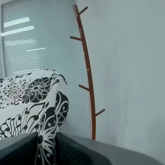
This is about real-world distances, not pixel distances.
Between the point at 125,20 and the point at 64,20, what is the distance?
0.945 metres

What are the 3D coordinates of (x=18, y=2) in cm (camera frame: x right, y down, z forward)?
(-104.7, -153.5, 128.8)

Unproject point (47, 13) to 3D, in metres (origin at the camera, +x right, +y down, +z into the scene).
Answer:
(-0.477, -1.110, 1.334)

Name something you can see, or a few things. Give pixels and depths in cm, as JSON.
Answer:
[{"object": "cushion", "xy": [9, 105], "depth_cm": 16.6}]

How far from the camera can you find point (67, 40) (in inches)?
50.57

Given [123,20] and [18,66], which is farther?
[18,66]

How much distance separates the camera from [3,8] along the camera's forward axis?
1226 mm

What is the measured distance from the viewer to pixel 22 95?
18.1cm

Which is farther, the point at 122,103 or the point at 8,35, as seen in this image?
the point at 8,35

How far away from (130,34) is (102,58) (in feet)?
1.714

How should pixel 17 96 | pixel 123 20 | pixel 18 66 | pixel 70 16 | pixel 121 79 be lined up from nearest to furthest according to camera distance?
pixel 17 96, pixel 123 20, pixel 121 79, pixel 18 66, pixel 70 16

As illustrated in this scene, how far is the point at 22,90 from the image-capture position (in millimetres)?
192

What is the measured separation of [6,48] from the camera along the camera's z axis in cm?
118.5

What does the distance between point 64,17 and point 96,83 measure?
1069 millimetres

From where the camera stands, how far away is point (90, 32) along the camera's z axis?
1.345 m

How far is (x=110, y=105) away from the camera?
119.9 cm

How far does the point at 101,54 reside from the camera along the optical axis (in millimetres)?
1269

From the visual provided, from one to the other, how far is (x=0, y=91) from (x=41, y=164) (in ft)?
0.723
